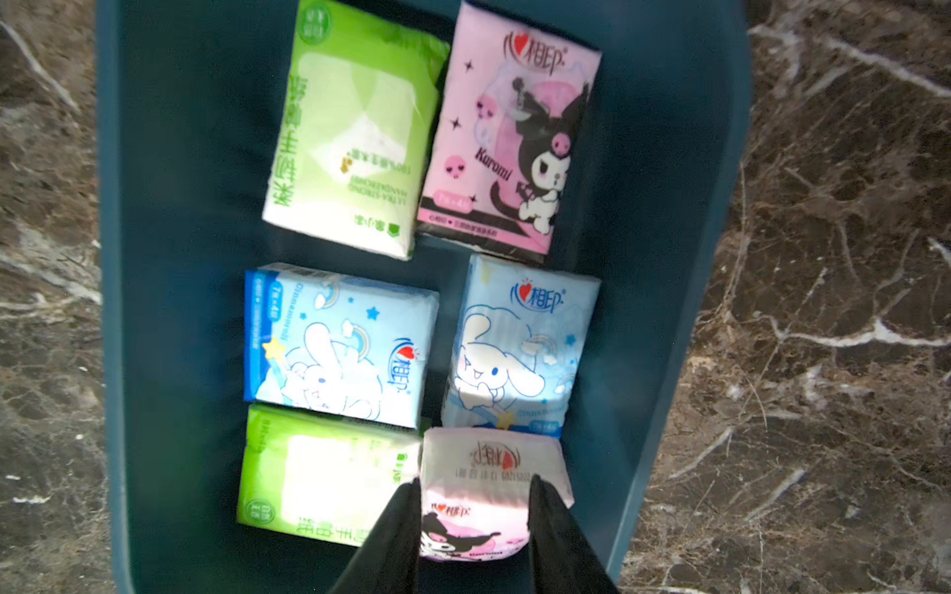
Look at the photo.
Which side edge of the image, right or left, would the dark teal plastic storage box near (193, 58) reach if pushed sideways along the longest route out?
right
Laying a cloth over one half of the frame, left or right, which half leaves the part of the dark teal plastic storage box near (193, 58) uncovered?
right
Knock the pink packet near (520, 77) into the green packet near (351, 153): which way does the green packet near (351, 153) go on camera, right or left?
left
